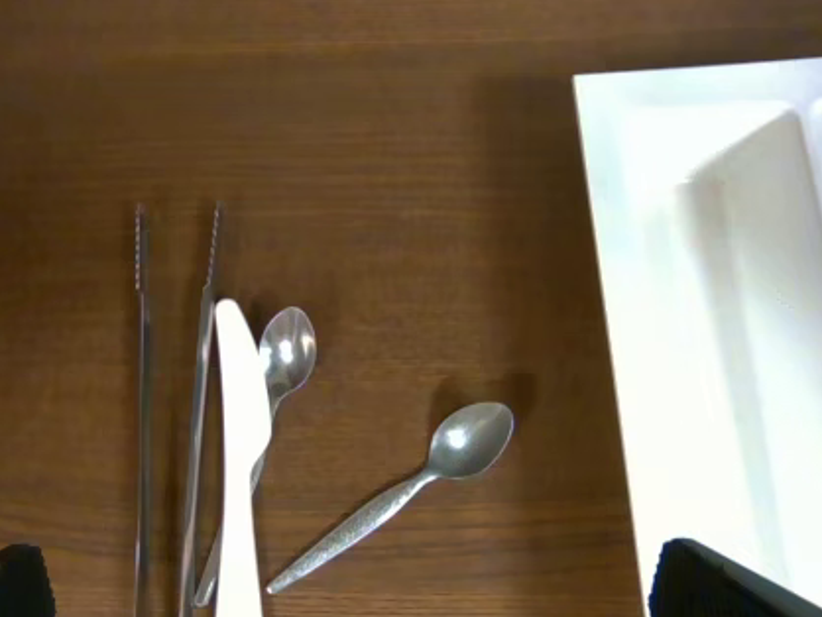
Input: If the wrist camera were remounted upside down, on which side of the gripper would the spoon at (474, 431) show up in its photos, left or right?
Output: Left.
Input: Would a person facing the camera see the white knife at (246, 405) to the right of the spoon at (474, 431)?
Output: Yes.
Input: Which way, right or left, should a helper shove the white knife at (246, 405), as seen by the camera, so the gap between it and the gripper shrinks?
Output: Right.
